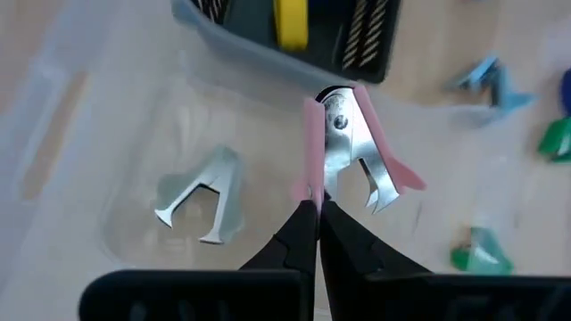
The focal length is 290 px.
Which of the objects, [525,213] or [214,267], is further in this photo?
[525,213]

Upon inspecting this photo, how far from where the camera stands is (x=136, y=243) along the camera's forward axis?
0.17 metres

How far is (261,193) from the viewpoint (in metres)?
0.19

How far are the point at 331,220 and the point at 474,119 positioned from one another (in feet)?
0.68

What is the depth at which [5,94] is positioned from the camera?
16.2cm

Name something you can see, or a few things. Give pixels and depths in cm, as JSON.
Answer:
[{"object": "pink staple remover", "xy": [346, 142], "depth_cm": 11.8}, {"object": "grey-white staple remover", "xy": [219, 175], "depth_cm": 17.2}]

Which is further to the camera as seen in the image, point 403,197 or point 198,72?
point 403,197

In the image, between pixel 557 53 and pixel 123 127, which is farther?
pixel 557 53

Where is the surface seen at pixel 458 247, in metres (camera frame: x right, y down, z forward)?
(0.127, 0.063, 0.215)

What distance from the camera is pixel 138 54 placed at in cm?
18.0

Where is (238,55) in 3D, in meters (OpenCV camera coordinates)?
(-0.033, -0.072, 0.194)

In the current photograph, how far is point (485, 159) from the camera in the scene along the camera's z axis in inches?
9.02

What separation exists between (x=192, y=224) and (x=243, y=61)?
11.1 cm

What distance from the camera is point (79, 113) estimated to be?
0.17m

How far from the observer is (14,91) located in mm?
163

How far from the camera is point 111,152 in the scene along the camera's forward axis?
0.560ft

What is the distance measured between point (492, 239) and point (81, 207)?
0.918 feet

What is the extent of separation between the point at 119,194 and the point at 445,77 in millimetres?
249
